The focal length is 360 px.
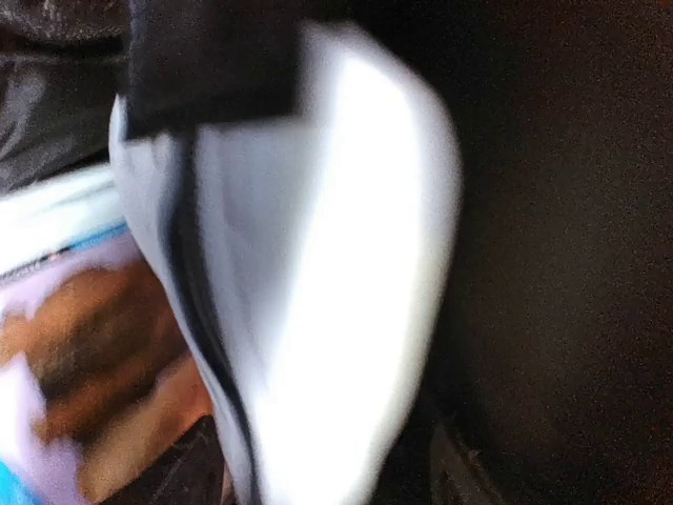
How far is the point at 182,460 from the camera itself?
0.067 metres

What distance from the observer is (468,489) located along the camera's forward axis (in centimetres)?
7.1

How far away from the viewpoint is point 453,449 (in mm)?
80

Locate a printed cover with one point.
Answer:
[94, 346]

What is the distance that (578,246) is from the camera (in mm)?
57
